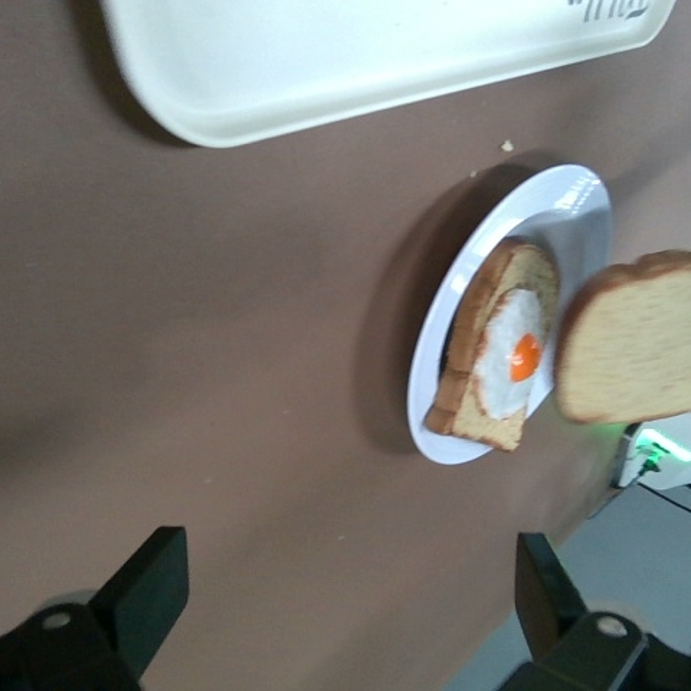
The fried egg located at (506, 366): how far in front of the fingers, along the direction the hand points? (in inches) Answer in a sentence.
Looking down the gripper's axis, the fingertips are behind the fried egg located at (506, 366) by 8.1 inches.
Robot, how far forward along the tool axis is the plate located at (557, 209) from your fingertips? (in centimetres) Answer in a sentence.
For the fingertips to be even with the plate located at (557, 209), the arm must advance 20.8 centimetres.
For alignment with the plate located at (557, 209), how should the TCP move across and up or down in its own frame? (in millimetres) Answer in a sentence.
To center the plate located at (557, 209) on the tool axis, the gripper moves 120 millimetres to the right and 136 millimetres up.
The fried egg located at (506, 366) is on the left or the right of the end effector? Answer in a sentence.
The fried egg located at (506, 366) lies to the gripper's right.
